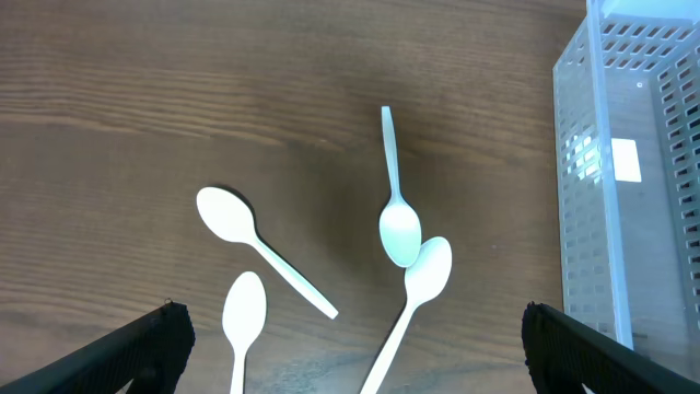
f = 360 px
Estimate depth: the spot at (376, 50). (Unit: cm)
39.4
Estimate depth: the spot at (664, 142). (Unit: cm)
34.5
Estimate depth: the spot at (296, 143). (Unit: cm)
36.0
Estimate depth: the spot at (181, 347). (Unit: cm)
9.2
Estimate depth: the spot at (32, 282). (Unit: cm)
32.1
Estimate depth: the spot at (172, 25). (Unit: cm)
41.1
